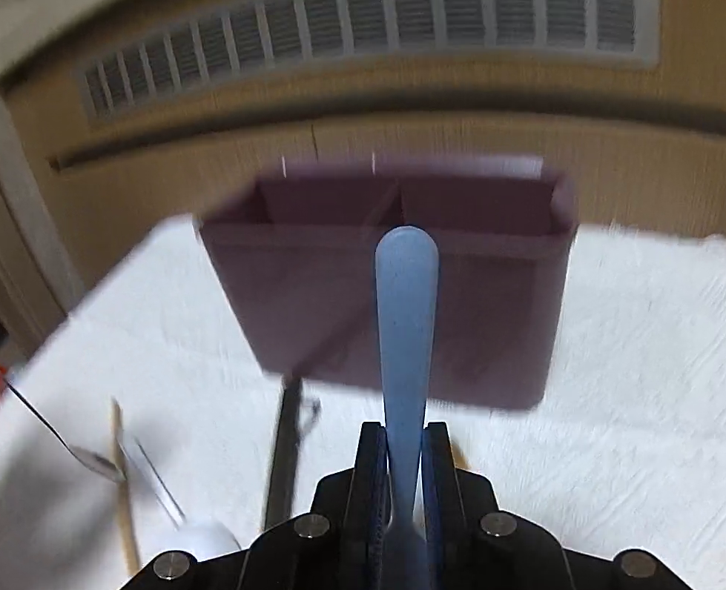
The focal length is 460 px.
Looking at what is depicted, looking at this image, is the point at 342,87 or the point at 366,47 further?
the point at 342,87

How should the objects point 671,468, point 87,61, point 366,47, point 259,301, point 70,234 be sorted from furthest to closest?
point 70,234, point 87,61, point 366,47, point 259,301, point 671,468

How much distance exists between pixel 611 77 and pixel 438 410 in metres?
0.273

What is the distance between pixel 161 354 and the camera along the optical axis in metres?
0.321

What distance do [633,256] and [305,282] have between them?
0.259 m

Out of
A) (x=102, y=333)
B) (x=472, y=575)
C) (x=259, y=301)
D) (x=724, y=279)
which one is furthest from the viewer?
(x=102, y=333)

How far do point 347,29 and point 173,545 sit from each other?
37.5 cm

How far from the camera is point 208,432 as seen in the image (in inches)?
10.06

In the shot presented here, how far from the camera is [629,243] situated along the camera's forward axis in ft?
1.077

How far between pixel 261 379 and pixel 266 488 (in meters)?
0.081

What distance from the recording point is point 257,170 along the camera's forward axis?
44.4cm

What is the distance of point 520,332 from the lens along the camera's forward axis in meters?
0.194

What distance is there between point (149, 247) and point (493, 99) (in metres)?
0.385

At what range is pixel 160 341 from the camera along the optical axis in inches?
13.20

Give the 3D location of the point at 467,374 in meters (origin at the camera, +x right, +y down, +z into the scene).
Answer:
(0.052, 0.040, 0.221)

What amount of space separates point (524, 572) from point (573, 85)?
33.9 centimetres

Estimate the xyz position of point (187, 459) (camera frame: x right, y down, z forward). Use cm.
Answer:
(-10.4, 9.4, 24.1)

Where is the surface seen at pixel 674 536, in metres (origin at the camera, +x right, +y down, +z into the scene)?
(0.139, 0.109, 0.149)

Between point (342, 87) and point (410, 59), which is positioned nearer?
point (410, 59)

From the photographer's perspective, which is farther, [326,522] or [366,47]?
[366,47]

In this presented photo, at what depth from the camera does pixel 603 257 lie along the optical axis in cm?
32.1

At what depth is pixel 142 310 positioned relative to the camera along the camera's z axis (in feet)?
1.229

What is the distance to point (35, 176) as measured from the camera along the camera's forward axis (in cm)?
56.8
